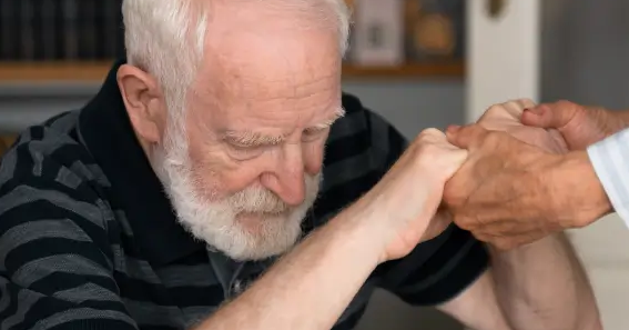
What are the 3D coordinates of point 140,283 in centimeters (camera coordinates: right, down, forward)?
(-18, 12, 137)

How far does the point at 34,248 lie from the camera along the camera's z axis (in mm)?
1261

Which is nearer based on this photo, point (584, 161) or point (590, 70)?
point (584, 161)

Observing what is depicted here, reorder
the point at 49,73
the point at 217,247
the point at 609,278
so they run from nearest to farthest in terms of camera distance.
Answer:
the point at 217,247, the point at 609,278, the point at 49,73

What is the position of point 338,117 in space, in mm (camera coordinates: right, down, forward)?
(25, -49, 1359)

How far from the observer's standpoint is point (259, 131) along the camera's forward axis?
50.2 inches

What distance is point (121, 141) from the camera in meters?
1.38

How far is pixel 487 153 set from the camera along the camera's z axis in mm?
1245

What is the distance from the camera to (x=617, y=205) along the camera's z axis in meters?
1.13

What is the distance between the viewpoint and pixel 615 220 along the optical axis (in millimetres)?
2475

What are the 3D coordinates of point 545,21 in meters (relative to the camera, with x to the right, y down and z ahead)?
(0.44, -0.27, 2.54)

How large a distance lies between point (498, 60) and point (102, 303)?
57.0 inches

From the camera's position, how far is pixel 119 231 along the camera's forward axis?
1356 mm

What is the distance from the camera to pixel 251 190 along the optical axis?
133 centimetres

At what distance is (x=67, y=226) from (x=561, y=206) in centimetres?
47

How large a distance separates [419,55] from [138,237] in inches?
93.4

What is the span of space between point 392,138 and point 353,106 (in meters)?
0.06

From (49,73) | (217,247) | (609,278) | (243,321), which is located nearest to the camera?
(243,321)

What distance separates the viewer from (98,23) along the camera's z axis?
342cm

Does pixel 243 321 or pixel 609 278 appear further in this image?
pixel 609 278

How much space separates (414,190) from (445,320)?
2.58 meters

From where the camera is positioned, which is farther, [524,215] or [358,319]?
[358,319]

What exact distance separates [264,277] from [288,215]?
0.19 m
